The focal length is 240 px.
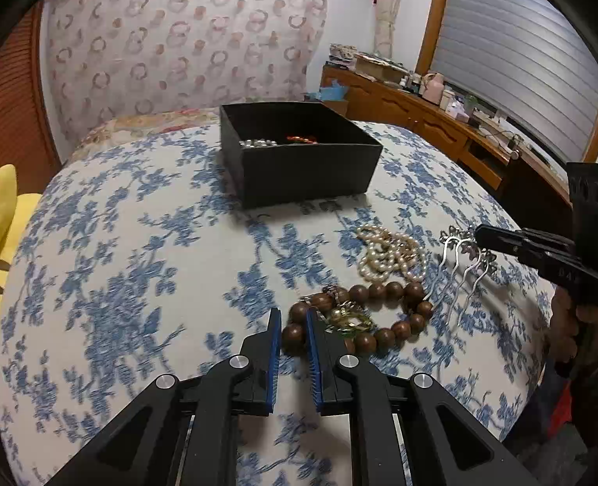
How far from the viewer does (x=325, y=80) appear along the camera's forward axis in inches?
74.16

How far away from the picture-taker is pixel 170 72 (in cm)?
132.4

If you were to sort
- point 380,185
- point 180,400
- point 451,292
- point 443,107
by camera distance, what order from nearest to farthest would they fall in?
point 180,400, point 451,292, point 380,185, point 443,107

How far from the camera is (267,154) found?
0.16m

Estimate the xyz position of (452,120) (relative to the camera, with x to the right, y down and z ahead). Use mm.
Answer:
(882, -719, 1050)

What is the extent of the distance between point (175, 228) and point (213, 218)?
0.03 m

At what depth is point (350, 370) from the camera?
70 mm

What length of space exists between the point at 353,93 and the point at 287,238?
1.96 meters

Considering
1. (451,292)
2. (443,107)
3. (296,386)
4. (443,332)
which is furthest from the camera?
(443,107)

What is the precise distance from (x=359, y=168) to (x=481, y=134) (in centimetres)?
153.3

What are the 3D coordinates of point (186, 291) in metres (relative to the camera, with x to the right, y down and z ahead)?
(-0.071, 0.030, 0.139)

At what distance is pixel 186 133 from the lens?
292mm

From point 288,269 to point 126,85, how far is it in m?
2.09

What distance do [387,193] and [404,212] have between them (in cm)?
3.2

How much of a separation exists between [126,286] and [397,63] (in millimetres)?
2344

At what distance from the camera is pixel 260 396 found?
0.06 m

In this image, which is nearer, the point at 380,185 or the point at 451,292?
the point at 451,292

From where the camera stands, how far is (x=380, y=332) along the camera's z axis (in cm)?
12.9

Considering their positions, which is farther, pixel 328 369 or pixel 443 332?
pixel 443 332

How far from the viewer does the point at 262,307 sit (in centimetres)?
14.0

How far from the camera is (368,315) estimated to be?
0.15m

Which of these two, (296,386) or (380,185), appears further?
(380,185)

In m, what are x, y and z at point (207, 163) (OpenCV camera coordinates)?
(-0.099, -0.088, 0.240)
